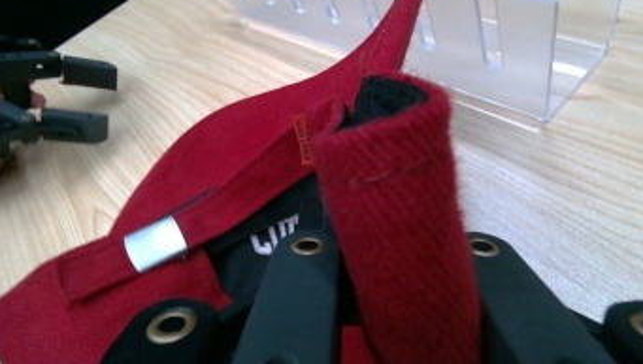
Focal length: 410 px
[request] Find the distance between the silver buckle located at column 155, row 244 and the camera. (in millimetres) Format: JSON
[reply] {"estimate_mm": 201}
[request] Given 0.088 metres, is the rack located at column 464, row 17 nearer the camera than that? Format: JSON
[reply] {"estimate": false}
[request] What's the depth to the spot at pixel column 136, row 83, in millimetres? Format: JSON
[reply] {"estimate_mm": 363}
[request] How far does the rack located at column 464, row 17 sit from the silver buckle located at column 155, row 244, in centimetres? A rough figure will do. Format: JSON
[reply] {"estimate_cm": 18}
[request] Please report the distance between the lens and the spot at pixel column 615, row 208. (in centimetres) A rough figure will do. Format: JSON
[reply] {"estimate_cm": 16}
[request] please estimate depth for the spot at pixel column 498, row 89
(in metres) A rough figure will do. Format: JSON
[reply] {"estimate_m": 0.20}
